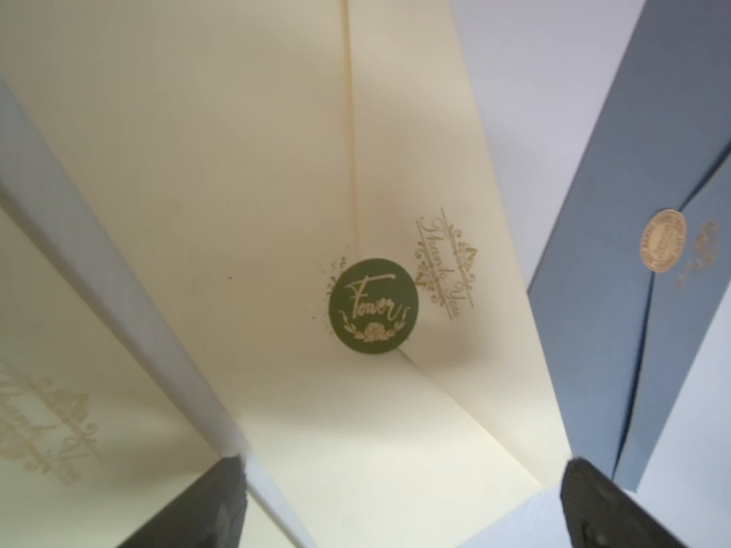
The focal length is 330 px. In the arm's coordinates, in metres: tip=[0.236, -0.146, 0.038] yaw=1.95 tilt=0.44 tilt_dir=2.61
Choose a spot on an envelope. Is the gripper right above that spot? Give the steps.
Envelope: pixel (263, 134)
Spot straight below the gripper: (375, 414)
Offset right in the image: about -0.031 m
Offset up in the image: about 0.090 m
Image right, in the arm's axes = (cos(yaw), sin(yaw)) = (cos(1.95), sin(1.95)) = (-0.370, 0.929)
Image up, in the arm's axes = (-sin(yaw), cos(yaw)) = (-0.929, -0.370)
Move = offset right * image right + offset up * image up = -0.031 * (-0.370, 0.929) + 0.090 * (-0.929, -0.370) = (-0.072, -0.062) m
New position = tip + move = (0.236, -0.146) + (-0.072, -0.062) = (0.164, -0.208) m
Distance to move = sqrt((-0.072)^2 + (-0.062)^2) = 0.095 m
Lined up (within 0.02 m)? 0.095 >= 0.02, so no
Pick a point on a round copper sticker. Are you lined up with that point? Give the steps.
Round copper sticker: pixel (665, 230)
Spot straight below the gripper: (375, 414)
Offset right in the image: about 0.130 m
Offset up in the image: about 0.063 m
Image right, in the arm's axes = (cos(yaw), sin(yaw)) = (cos(1.95), sin(1.95)) = (-0.370, 0.929)
Image up, in the arm's axes = (-sin(yaw), cos(yaw)) = (-0.929, -0.370)
Move = offset right * image right + offset up * image up = 0.130 * (-0.370, 0.929) + 0.063 * (-0.929, -0.370) = (-0.107, 0.097) m
New position = tip + move = (0.236, -0.146) + (-0.107, 0.097) = (0.129, -0.049) m
Distance to move = sqrt((-0.107)^2 + 0.097^2) = 0.144 m
Lined up (within 0.02 m)? 0.144 >= 0.02, so no
